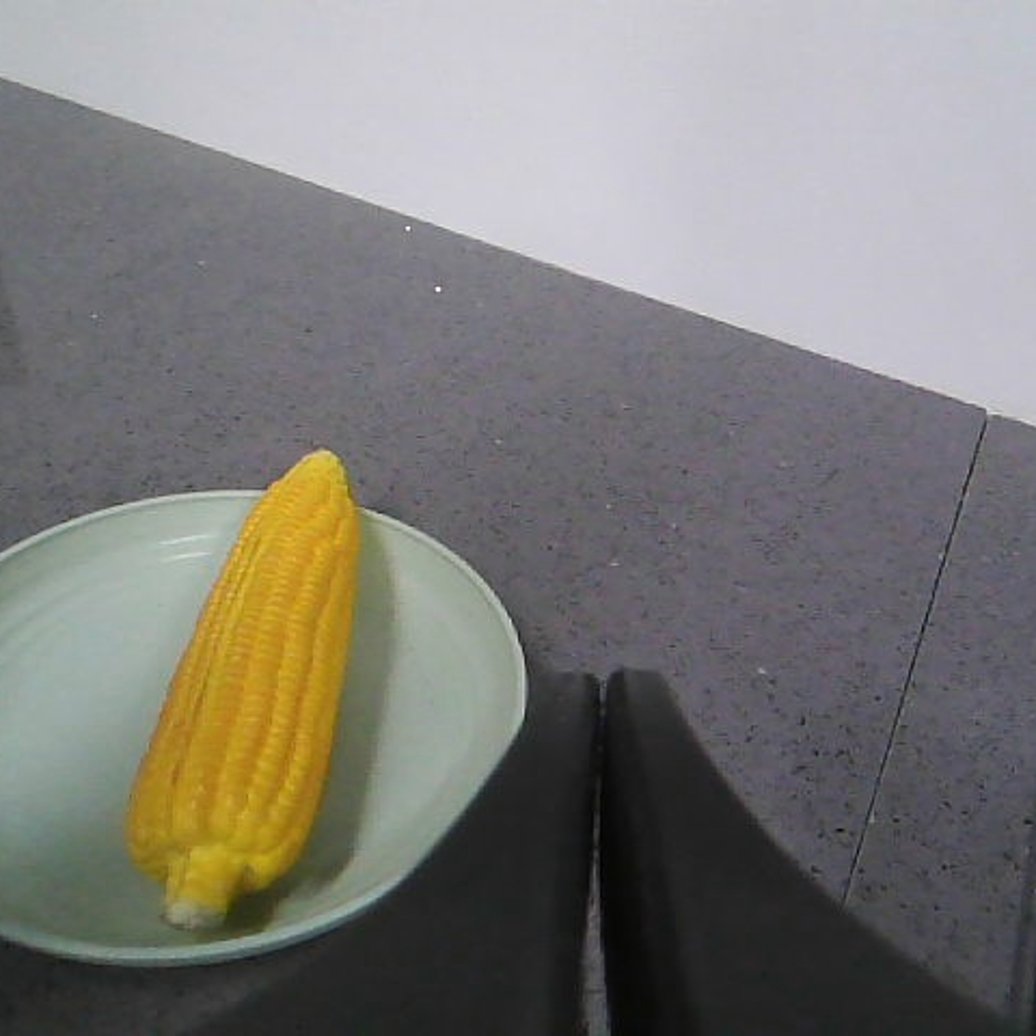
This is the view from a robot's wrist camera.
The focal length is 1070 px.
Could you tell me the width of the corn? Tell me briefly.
The true width of the corn is 5.1 cm.
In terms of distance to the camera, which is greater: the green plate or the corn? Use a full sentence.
Measured from the camera, the farther of the green plate and the corn is the green plate.
